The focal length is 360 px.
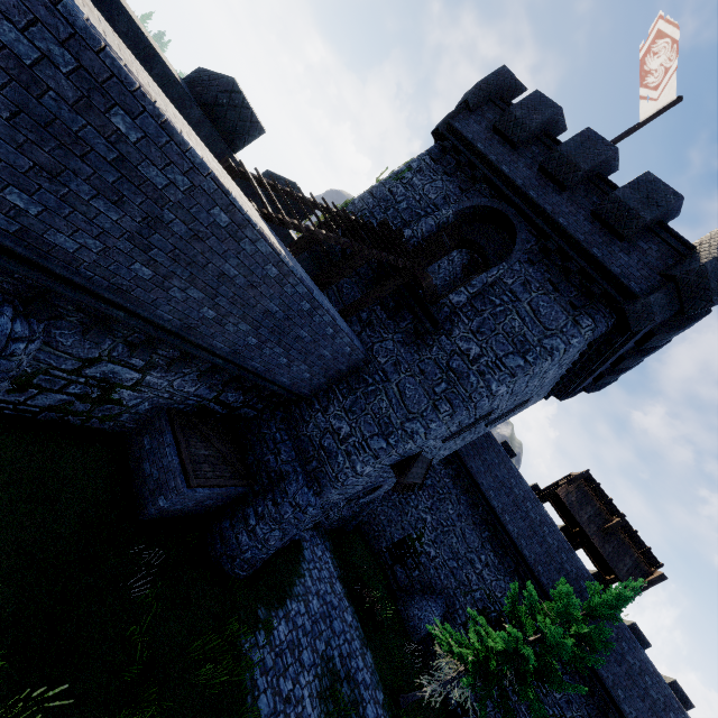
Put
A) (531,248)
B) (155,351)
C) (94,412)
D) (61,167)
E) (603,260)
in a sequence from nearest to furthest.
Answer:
(61,167), (155,351), (94,412), (603,260), (531,248)

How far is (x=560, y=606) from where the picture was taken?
13.7 metres

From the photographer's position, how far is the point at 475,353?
453 inches

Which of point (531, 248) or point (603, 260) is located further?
point (531, 248)

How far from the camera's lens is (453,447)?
17984 mm

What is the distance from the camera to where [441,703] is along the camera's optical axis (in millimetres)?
19047

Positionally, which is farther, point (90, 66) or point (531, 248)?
point (531, 248)

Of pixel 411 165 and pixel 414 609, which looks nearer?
pixel 411 165

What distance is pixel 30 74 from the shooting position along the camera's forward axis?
3387mm

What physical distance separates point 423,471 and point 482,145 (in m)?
13.9

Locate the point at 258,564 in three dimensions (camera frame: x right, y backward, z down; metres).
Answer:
(-3.09, -11.05, 6.34)

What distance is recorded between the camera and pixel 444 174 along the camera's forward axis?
14047 millimetres

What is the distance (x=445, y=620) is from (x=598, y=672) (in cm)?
766

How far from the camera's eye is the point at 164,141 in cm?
432

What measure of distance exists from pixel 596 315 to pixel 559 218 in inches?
135

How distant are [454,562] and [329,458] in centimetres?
1541

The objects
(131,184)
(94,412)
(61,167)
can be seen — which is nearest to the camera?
(61,167)

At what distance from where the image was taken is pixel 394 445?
37.4 ft

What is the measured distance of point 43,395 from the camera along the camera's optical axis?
7.41 metres

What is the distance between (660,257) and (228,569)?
50.7 ft

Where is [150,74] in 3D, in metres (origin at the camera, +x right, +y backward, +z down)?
(-3.97, -6.86, -5.43)

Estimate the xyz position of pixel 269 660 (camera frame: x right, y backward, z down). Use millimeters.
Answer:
(-2451, -9867, 8279)

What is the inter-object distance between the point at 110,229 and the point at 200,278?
1.55m
